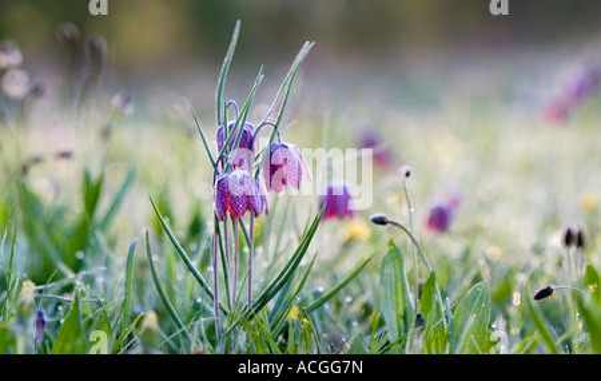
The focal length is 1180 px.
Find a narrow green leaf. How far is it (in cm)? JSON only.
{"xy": [184, 256], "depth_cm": 83.8}
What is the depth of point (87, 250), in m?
1.12
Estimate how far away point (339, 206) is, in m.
1.13
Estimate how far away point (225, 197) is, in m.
0.81
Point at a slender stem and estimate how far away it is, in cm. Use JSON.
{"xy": [413, 246], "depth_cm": 95.2}
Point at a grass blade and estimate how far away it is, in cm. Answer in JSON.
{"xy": [163, 293], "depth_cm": 87.6}
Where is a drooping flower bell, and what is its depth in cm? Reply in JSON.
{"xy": [283, 167], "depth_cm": 83.8}
